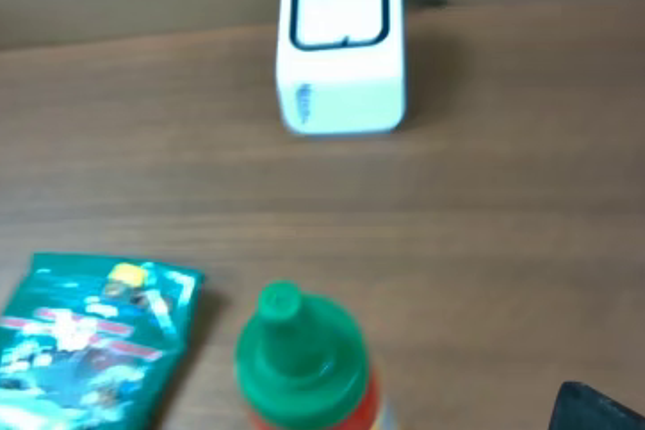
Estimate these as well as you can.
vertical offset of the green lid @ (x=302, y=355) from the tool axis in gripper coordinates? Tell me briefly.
Move 3.9 cm down.

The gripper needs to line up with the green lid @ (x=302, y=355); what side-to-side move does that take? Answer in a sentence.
Centering the tool tip on the green lid @ (x=302, y=355) calls for a sideways translation of 0.9 cm right.

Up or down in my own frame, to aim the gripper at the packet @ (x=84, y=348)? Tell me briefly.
Move the gripper down.

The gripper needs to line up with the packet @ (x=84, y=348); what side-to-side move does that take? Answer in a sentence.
Centering the tool tip on the packet @ (x=84, y=348) calls for a sideways translation of 11.3 cm left.

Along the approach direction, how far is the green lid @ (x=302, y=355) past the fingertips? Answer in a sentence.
The approach depth from the fingertips to the green lid @ (x=302, y=355) is about 6.0 cm.

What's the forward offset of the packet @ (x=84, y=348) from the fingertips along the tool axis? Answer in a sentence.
Along where the gripper points, the separation between its tips and the packet @ (x=84, y=348) is 20.5 cm.

